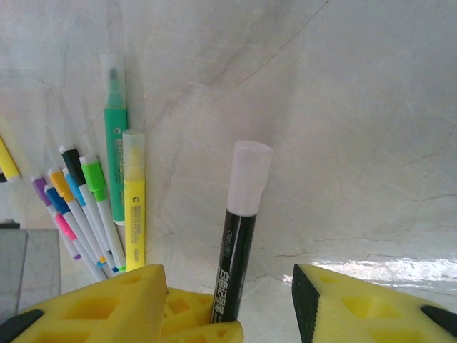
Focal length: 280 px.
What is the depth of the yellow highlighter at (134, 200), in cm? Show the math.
Actual size ~ 1.5 cm
Edge pixels: (124, 200), (145, 200)
Size in the image = 145 - 124 = 21 px
Depth = focal length * actual size / size in the image = 280 * 1.5 / 21 = 20.0 cm
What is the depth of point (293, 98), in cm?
13.0
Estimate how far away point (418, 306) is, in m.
0.06
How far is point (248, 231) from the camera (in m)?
0.13
